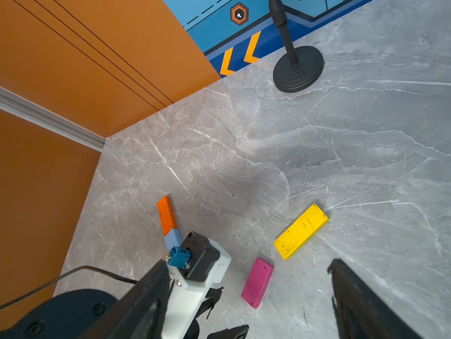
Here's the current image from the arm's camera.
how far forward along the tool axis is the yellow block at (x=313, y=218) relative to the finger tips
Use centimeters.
17.0 cm
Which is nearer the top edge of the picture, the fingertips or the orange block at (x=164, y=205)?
The orange block at (x=164, y=205)
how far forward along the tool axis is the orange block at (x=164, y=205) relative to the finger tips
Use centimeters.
31.3 cm
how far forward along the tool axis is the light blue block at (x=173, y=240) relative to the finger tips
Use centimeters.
23.7 cm
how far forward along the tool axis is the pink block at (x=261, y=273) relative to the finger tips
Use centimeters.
13.9 cm
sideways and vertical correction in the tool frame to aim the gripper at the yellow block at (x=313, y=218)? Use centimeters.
Right: 9.5 cm; down: 12.3 cm
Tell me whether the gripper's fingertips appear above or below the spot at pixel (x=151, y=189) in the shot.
Below
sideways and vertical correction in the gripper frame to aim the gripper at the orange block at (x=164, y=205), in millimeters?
Left: 211 mm; down: 215 mm
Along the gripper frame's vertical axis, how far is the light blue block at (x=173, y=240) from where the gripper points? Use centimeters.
Down: 24.2 cm
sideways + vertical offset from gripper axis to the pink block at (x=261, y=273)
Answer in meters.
Right: 0.015 m; down: 0.199 m
